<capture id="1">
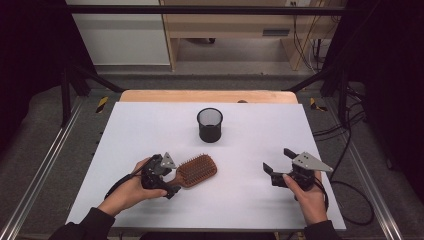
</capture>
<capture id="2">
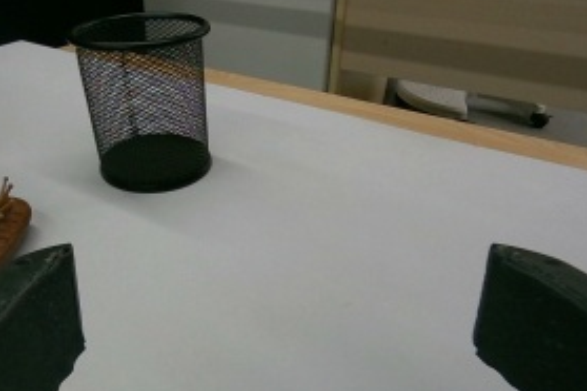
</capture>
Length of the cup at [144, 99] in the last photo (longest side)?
127 millimeters
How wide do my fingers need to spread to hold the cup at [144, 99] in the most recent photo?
75 millimeters
